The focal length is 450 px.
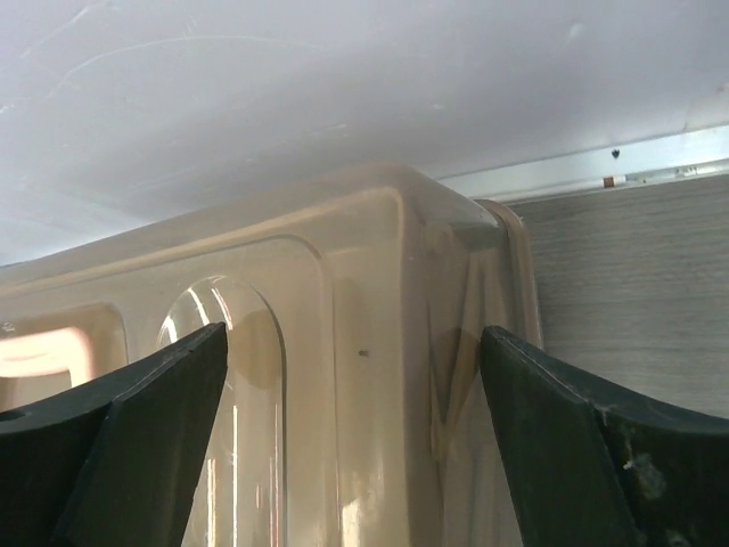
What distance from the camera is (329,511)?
11.9cm

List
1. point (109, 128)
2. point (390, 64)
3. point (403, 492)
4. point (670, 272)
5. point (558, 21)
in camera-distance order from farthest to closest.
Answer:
1. point (109, 128)
2. point (670, 272)
3. point (390, 64)
4. point (558, 21)
5. point (403, 492)

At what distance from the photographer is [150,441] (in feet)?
0.308

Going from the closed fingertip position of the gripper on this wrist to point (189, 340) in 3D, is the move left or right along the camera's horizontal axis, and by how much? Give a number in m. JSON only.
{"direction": "left", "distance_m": 0.045}

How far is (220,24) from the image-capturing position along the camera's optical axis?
208 mm

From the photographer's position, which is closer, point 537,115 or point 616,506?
point 616,506

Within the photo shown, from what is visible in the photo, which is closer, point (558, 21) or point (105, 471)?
point (105, 471)

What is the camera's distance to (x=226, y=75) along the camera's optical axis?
9.65 inches

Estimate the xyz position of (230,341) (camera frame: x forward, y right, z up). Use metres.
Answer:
(0.150, -0.043, -0.021)

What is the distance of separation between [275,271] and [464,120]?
19.5cm

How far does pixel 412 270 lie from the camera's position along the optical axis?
11.8 cm

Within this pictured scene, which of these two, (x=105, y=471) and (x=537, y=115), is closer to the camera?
(x=105, y=471)

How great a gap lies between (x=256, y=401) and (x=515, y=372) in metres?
0.078

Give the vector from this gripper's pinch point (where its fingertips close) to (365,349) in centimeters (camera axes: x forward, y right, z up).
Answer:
(-2.9, 0.4, -0.1)

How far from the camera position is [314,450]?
125mm

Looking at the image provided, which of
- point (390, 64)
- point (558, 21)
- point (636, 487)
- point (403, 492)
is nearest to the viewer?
point (636, 487)

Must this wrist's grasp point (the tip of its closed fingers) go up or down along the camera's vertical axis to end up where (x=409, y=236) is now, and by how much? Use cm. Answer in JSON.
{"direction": "up", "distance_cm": 2.9}

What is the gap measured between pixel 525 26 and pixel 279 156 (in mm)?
190

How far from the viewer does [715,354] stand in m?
0.248

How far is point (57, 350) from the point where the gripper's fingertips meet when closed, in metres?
0.140

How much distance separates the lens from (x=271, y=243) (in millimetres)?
144

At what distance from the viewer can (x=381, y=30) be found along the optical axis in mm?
209

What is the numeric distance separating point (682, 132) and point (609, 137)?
0.040 meters

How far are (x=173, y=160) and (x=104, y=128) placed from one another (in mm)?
54

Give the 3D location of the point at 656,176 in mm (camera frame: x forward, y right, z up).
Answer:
(275, 185, 64)

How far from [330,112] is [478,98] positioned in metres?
0.089

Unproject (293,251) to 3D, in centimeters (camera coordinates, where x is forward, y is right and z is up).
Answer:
(13.9, -2.0, 0.9)
